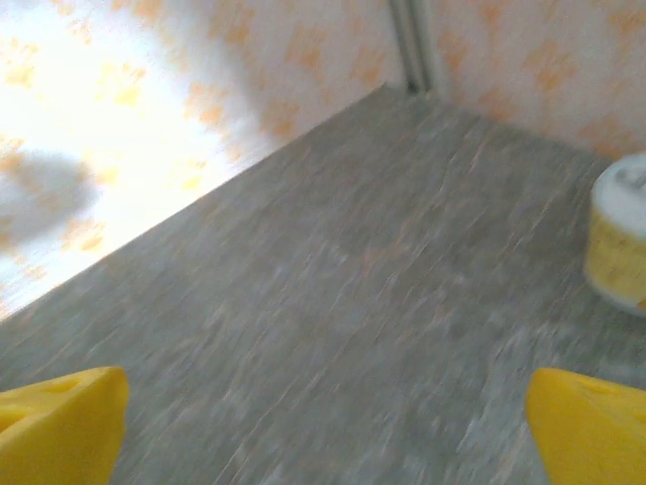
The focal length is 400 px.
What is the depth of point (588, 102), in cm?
36.9
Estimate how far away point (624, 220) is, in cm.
20.6
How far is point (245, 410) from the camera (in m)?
0.28
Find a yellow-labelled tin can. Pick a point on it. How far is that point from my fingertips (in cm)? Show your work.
Where the fingertips would meet: at (328, 387), depth ~ 9.3 cm
Yellow-labelled tin can: at (616, 258), depth ~ 22.0 cm
Forward = object depth - fingertip depth = 22.0 - 9.3 = 12.7 cm
Right of the fingertips ~ 16.2 cm
Down from the fingertips ~ -2.5 cm
Straight-line distance = sqrt(forward**2 + right**2 + down**2) = sqrt(12.7**2 + 16.2**2 + (-2.5)**2) = 20.7 cm
